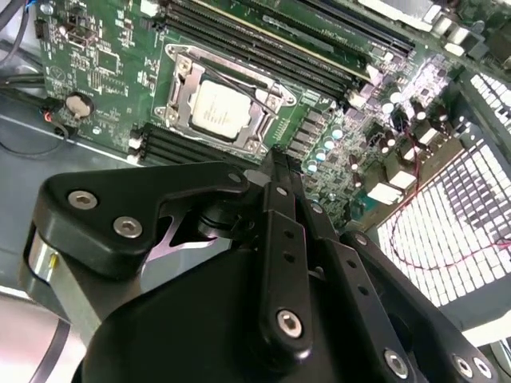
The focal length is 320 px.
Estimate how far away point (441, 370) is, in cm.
7.5
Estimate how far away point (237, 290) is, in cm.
7.5
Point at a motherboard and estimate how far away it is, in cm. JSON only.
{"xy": [338, 81], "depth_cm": 22.3}
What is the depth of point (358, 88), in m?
0.215
